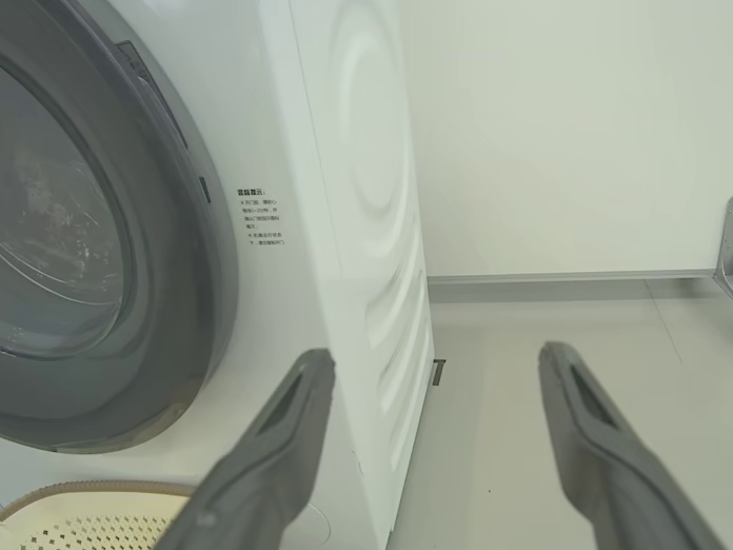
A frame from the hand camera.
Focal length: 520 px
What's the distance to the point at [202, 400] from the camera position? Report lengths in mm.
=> 543
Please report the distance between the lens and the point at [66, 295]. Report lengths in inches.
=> 23.2
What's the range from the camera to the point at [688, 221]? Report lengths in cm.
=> 97.6
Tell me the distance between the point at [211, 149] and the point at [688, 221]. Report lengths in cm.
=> 94.1
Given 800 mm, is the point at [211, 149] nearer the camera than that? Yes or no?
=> Yes.
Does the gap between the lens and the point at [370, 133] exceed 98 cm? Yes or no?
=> No.
